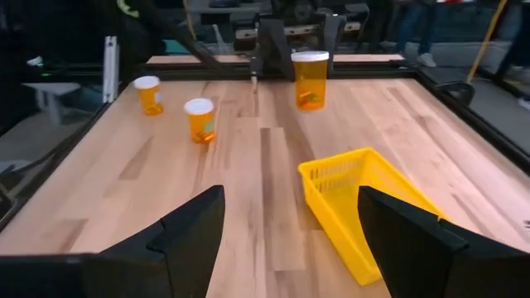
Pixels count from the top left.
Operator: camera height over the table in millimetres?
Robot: About 278 millimeters.
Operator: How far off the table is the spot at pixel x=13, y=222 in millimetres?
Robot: About 0 millimeters.
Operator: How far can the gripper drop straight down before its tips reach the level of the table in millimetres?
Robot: About 196 millimeters.
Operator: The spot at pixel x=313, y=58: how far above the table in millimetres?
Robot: About 173 millimeters.
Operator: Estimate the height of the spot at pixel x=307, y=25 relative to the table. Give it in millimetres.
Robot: About 192 millimeters.
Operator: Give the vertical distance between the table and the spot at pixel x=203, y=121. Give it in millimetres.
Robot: About 46 millimeters.
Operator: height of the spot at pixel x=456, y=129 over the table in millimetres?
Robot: About 0 millimeters.
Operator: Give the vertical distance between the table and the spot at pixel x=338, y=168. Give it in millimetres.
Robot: About 41 millimeters.
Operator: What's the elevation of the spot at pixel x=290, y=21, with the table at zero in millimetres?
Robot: About 197 millimeters.
